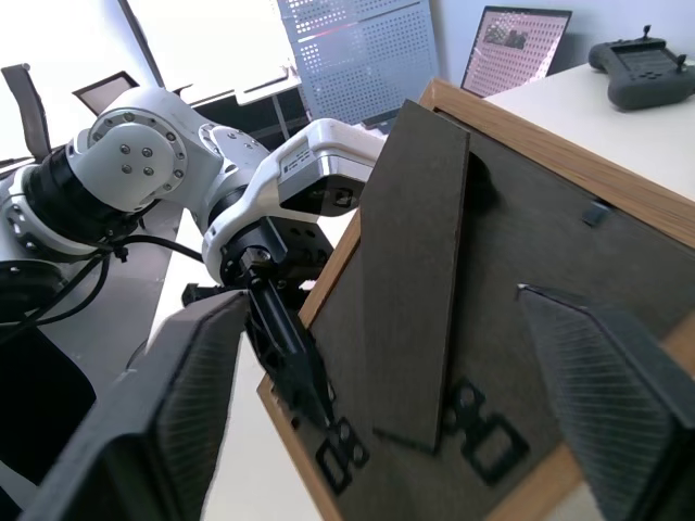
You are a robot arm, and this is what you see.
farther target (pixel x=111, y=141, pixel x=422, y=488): pixel x=111, y=141
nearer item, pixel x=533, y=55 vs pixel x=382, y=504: pixel x=382, y=504
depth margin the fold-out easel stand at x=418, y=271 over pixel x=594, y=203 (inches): 1.2
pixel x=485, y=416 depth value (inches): 4.7
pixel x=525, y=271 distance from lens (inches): 4.7
